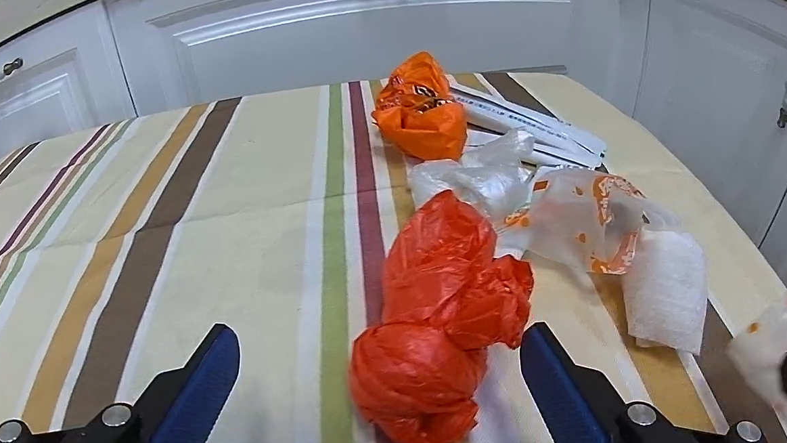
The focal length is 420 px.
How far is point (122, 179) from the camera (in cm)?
30.5
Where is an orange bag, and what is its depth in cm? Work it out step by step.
Location: (419, 114)
Edges: (384, 136), (452, 97)
Size in the image = sqrt((452 - 384)**2 + (136 - 97)**2) = 78 px
True size ~ 5.2 cm
Depth = focal length * true size / size in the image = 420 * 5.2 / 78 = 28.0 cm
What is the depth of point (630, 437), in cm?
6.5
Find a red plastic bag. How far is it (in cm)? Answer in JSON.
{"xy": [453, 301], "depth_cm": 12.9}
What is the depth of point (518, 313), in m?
0.12
